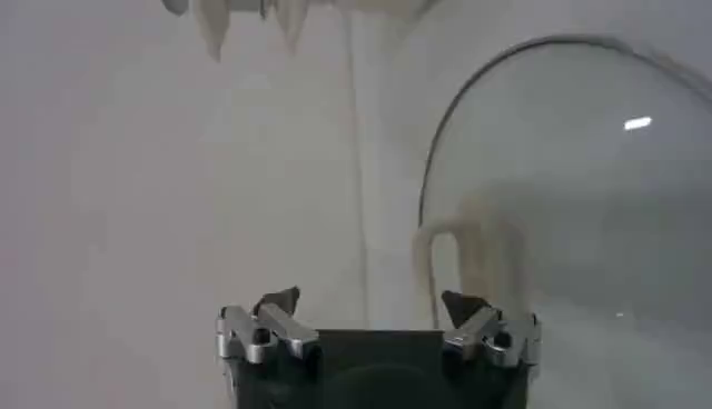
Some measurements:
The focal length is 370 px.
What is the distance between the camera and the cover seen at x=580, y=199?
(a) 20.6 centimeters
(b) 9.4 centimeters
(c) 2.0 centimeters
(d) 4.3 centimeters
(a)
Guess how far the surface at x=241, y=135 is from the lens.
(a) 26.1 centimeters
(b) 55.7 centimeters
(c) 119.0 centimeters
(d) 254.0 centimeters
(b)
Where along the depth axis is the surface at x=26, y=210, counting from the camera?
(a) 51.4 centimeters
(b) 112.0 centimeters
(a)
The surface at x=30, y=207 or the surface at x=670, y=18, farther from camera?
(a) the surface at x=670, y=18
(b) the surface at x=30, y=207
(b)
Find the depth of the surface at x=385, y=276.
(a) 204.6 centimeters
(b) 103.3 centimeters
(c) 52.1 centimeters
(c)
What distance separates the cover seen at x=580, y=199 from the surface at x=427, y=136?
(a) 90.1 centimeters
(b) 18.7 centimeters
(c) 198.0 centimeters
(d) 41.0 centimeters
(b)
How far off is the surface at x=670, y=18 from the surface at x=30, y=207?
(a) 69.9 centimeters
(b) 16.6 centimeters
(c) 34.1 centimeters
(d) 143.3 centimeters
(a)
